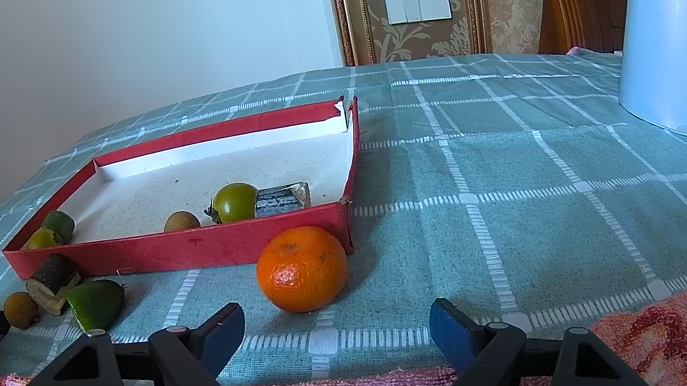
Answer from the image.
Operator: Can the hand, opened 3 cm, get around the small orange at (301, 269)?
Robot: no
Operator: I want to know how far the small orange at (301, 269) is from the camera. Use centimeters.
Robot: 16.7 cm from the camera.
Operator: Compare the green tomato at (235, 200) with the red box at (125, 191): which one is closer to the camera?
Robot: Going with the green tomato.
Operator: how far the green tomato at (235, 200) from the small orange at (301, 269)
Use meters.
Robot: ~0.089 m
